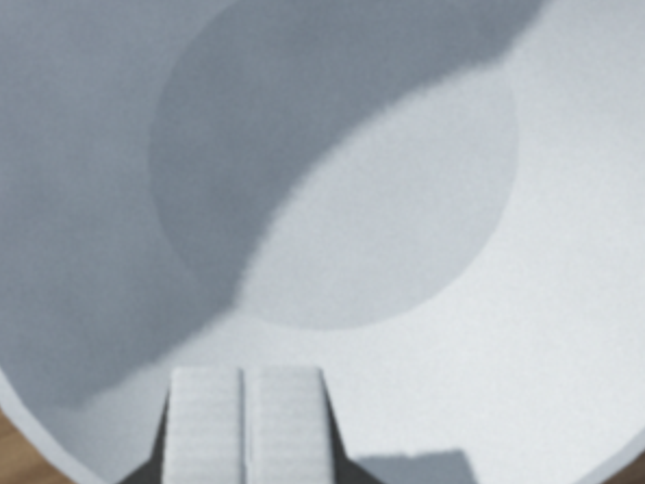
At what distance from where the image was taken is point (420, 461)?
6.10 inches

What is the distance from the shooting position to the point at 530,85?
0.493 ft

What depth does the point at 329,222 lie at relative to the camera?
15.6 centimetres

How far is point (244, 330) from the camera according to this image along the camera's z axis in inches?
6.30

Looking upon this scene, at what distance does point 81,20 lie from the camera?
12.7 centimetres

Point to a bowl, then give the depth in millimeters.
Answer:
[370,118], 151 millimeters

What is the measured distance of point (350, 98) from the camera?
149mm
